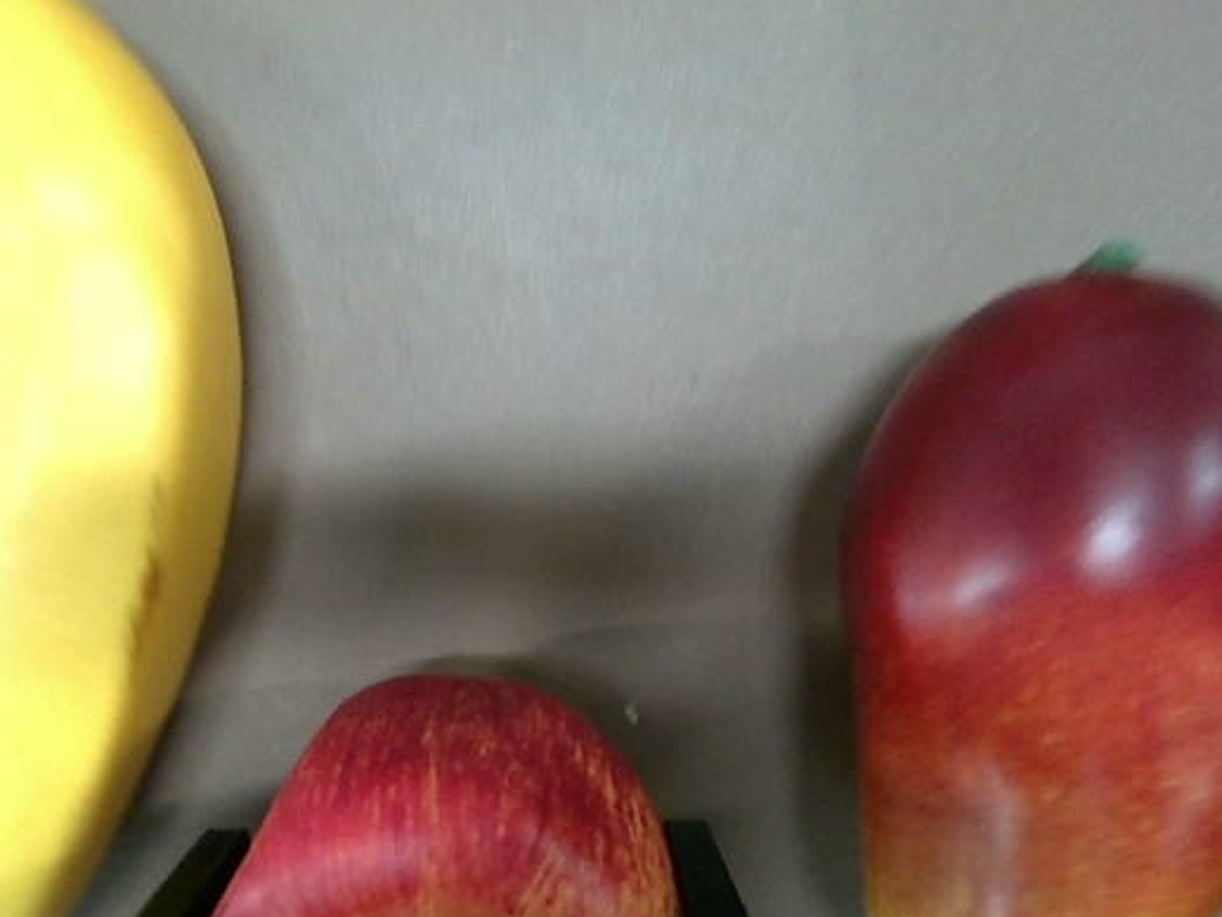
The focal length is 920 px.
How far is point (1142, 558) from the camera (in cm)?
11.8
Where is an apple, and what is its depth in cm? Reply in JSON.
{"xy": [452, 894], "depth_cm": 11.5}
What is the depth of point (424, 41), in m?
0.159
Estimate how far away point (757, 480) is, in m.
0.171
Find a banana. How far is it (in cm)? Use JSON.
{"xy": [48, 145], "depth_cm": 13.1}
